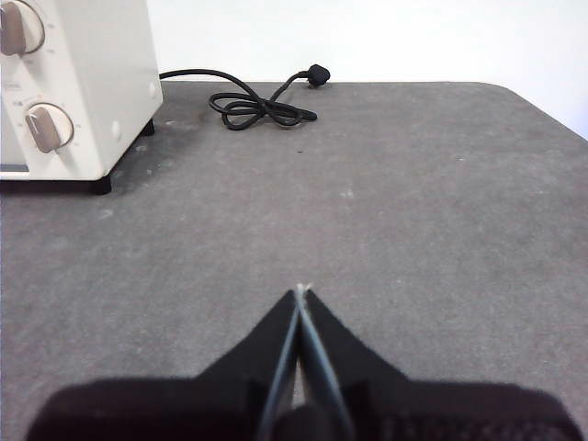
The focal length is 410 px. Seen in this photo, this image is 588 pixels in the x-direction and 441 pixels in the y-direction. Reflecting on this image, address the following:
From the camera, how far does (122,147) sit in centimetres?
40.6

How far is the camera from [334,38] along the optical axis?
0.69 metres

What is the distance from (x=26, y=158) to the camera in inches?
13.83

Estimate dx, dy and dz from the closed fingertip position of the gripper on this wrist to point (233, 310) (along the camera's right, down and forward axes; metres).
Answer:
(-0.046, 0.037, 0.149)

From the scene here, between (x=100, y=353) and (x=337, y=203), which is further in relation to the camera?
(x=337, y=203)

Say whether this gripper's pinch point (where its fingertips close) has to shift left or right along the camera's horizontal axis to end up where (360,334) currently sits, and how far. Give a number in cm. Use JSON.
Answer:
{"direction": "right", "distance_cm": 3.8}

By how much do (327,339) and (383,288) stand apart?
21.8cm

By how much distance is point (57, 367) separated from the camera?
24.1cm

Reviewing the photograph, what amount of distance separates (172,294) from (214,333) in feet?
0.16

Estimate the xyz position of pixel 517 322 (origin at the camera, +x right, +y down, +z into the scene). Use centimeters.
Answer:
(14.6, 6.9, 28.1)

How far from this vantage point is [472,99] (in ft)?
2.21

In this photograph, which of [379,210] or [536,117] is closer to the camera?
[379,210]

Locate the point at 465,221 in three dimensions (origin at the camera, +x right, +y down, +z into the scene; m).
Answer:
(0.149, 0.002, 0.378)

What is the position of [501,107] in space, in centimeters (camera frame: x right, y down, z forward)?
(30.8, -17.2, 64.3)

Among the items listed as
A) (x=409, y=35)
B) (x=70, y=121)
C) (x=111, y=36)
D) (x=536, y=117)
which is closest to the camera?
(x=70, y=121)

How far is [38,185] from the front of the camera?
409mm

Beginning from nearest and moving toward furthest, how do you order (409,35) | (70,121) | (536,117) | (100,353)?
(100,353) < (70,121) < (536,117) < (409,35)

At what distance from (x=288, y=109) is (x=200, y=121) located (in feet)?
0.39

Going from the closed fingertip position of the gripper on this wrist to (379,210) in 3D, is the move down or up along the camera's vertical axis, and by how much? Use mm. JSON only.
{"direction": "up", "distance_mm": 34}

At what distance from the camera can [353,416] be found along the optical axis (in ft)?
0.21

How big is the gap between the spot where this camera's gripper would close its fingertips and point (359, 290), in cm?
17.6

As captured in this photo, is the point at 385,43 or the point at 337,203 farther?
the point at 385,43

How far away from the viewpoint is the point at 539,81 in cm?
73.7

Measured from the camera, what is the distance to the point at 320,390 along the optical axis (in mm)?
92

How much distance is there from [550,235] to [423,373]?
0.20m

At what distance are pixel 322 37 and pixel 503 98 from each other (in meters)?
0.31

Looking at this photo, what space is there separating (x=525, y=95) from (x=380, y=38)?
0.29 m
